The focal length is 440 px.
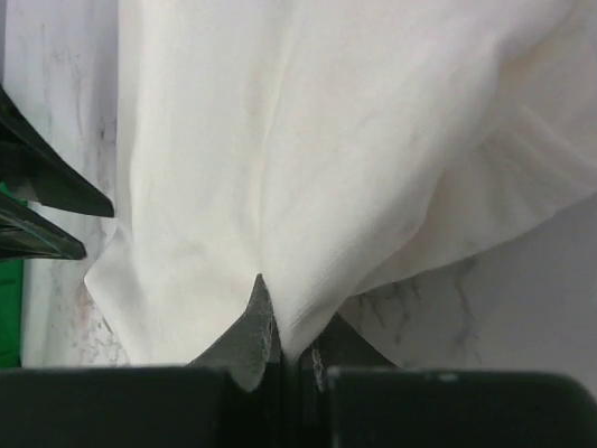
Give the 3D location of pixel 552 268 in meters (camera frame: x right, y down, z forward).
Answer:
(0.066, 0.011, 0.112)

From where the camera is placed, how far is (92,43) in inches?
13.70

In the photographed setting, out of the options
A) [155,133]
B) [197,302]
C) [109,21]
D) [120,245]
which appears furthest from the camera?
[109,21]

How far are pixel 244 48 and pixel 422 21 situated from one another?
9.5 centimetres

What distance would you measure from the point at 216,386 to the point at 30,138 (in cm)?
28.6

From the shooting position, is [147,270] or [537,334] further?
[147,270]

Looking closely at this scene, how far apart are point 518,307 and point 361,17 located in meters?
0.094

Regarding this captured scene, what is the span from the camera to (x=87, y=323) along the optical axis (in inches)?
15.60

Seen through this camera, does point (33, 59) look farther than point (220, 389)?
Yes

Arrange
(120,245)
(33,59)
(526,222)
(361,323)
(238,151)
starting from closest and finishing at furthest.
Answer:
1. (526,222)
2. (361,323)
3. (238,151)
4. (120,245)
5. (33,59)

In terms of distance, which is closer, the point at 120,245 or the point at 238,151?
the point at 238,151

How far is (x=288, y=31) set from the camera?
0.556 ft

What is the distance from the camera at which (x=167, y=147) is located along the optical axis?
0.237 m

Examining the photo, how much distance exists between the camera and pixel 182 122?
8.85 inches

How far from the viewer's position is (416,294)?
143 mm

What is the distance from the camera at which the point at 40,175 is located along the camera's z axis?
0.276 m

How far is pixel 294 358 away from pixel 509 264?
0.072 metres

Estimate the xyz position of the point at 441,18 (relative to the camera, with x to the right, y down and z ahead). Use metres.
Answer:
(0.036, -0.051, 0.109)

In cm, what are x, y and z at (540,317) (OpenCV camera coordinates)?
(6.4, 2.5, 11.5)

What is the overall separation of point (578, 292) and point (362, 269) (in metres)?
0.055

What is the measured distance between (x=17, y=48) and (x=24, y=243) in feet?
1.351

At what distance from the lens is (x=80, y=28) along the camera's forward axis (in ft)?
1.208

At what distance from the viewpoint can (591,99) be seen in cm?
10.3
